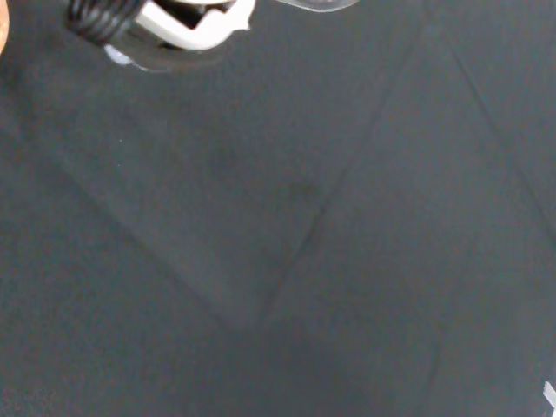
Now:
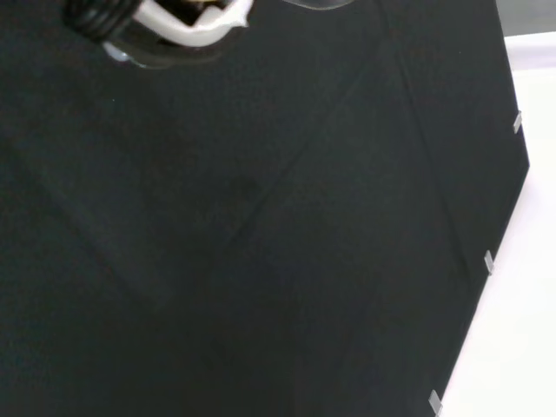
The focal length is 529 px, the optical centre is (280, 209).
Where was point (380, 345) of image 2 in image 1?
[477, 339]
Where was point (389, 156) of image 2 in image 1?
[452, 140]
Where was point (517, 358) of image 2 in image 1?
out of view
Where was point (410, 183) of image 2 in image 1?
[480, 165]
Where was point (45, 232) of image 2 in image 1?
[120, 258]
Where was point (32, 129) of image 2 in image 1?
[94, 161]
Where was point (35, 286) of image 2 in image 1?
[117, 311]
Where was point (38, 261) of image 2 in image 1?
[117, 286]
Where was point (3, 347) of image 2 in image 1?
[96, 375]
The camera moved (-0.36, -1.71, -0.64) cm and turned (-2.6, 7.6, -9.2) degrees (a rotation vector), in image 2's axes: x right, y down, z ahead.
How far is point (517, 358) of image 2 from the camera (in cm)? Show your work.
Same point in image 1: out of view, so can't triangulate
Depth ≈ 79.3 cm
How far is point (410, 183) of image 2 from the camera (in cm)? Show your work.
Same point in image 1: (480, 165)
Lens distortion: small
Without the rotation = (480, 165) rotated by (2.6, -7.6, 9.2) degrees = (410, 169)
Shift in y = 169 − 183 = -14 px
Pixels from centre = 169 − 209 = -40 px
Depth = (focal length × move down − pixels from centre × move ahead) ÷ shift = (529 × (-1.71) − (-40) × (-0.64)) ÷ (-14) = (-904.59 − 25.6) ÷ (-14) = -930.19 ÷ (-14) = 66.4 cm
